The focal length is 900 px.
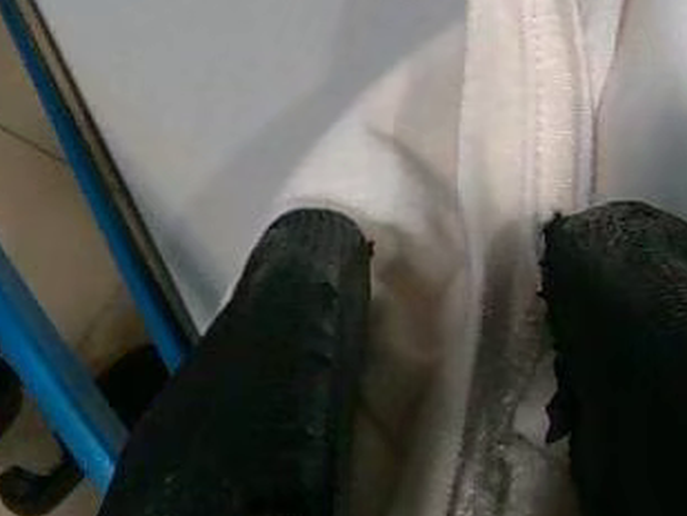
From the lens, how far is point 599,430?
0.264 feet

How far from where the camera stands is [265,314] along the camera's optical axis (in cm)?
7.8

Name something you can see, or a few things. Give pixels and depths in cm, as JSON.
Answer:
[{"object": "white hem", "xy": [541, 136], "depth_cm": 10.6}]

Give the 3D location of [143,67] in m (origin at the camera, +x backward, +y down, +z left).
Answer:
(-0.155, -0.033, 0.035)

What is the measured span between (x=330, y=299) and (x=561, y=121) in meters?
0.043

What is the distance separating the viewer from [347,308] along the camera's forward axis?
3.35 inches

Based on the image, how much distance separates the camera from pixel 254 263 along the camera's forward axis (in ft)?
0.291

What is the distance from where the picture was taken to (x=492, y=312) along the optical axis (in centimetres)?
10.0

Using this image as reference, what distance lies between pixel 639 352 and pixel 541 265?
0.027 meters

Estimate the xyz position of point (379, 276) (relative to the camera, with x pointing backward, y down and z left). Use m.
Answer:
(-0.106, 0.002, -0.004)

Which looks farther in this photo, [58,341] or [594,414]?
[58,341]

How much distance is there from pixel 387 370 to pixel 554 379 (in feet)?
0.059

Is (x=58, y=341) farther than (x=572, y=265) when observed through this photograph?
Yes

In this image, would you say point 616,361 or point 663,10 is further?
point 663,10

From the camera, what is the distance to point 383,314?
4.07 inches

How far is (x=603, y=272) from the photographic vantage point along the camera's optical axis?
0.081m

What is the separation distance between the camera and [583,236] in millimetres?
86

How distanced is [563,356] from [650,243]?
0.052 ft
